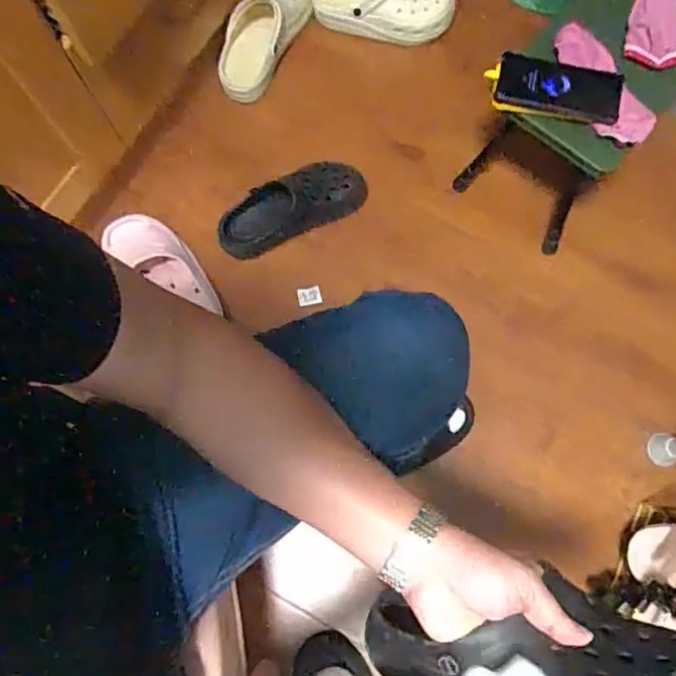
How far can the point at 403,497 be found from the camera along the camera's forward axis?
437 millimetres

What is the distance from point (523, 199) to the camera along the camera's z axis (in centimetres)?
101.5

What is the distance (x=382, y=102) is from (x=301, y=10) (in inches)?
8.72

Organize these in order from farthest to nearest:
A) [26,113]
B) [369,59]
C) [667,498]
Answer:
[369,59]
[667,498]
[26,113]

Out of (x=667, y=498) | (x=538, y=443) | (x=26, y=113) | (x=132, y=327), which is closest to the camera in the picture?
(x=132, y=327)

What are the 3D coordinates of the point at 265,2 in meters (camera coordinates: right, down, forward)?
(-0.122, -0.564, 1.022)

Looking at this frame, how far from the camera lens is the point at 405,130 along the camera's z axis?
3.826ft

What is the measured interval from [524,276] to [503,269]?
0.128ft

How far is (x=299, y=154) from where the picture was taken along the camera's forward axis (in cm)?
113.4

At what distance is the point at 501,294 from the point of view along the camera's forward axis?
1.076 metres

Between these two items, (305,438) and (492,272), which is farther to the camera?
(492,272)

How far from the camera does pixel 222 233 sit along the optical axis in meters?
1.000

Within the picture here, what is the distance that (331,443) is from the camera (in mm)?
449

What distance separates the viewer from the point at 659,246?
999 mm

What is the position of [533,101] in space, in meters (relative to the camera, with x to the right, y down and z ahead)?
(0.249, -0.302, 0.756)

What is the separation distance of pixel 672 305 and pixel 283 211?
0.672 m

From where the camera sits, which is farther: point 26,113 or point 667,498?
point 667,498

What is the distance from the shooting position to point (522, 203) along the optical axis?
1.017m

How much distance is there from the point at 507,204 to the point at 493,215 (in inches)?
1.25

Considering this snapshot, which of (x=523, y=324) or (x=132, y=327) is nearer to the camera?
(x=132, y=327)

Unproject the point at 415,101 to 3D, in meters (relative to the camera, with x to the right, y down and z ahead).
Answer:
(0.151, -0.457, 1.157)

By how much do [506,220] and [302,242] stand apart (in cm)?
35.9

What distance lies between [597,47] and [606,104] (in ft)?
0.280
